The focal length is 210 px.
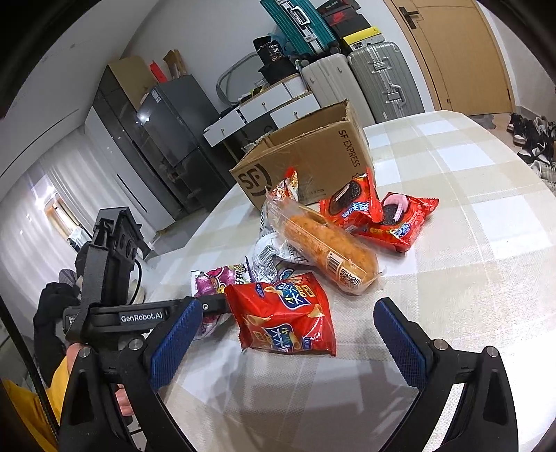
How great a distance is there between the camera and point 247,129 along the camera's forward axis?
1732mm

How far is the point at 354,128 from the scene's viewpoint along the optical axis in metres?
0.244

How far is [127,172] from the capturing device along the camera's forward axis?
2563 millimetres

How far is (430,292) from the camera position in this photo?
160 mm

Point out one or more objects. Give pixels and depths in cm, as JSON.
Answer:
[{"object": "suitcase", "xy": [382, 76], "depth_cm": 99.3}, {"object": "box", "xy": [312, 156], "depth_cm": 28.3}, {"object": "bench", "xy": [468, 250], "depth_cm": 16.0}]

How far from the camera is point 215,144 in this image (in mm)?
1822

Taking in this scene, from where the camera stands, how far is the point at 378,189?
303 millimetres

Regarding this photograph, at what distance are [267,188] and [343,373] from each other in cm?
29.3

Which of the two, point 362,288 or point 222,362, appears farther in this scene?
point 222,362

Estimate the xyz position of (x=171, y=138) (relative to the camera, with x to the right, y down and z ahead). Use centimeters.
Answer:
(-127.4, -112.5, 187.6)

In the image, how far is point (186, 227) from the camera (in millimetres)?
2704

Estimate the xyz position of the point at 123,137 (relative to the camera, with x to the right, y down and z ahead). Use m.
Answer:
(-2.329, -1.464, 2.072)

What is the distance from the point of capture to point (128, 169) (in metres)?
2.501

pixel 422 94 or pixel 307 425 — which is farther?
pixel 422 94

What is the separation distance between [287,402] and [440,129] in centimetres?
54.6

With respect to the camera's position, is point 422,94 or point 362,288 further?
point 422,94

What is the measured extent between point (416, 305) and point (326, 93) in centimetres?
154.1

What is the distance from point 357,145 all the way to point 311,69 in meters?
1.369
